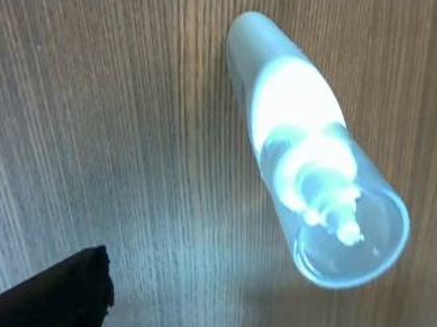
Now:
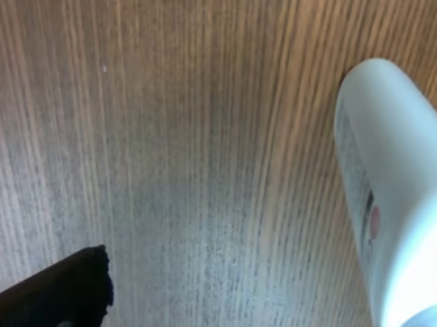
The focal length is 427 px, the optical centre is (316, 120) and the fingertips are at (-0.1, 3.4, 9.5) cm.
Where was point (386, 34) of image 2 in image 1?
out of view
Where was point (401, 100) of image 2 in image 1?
[256, 27]
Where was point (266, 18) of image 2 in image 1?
out of view
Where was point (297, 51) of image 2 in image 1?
[191, 14]
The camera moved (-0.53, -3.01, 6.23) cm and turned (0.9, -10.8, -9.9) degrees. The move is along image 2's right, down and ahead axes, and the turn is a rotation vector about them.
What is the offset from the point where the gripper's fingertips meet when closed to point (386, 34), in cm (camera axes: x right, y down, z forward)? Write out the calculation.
Same point in image 1: out of view, so can't triangulate
Depth by eye: about 15.9 cm
Right of the camera = (x - centre x) * depth / focal length = (386 - 316) * 15.9 / 427 = 2.6 cm
Down from the camera = (y - centre y) * depth / focal length = (34 - 120) * 15.9 / 427 = -3.2 cm
Offset = (right, down, depth) - fingertips = (2.6, -3.2, 15.9) - (-0.1, 3.4, 9.5) = (2.7, -6.6, 6.4) cm
If I closed now, would that point be between the fingertips? no
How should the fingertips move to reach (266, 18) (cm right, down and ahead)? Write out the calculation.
Same point in image 1: out of view, so can't triangulate
Depth by eye: about 15.3 cm
Right of the camera = (x - centre x) * depth / focal length = (266 - 316) * 15.3 / 427 = -1.8 cm
Down from the camera = (y - centre y) * depth / focal length = (18 - 120) * 15.3 / 427 = -3.7 cm
Offset = (right, down, depth) - fingertips = (-1.8, -3.7, 15.3) - (-0.1, 3.4, 9.5) = (-1.7, -7.1, 5.8) cm
If I closed now, would that point be between the fingertips? no
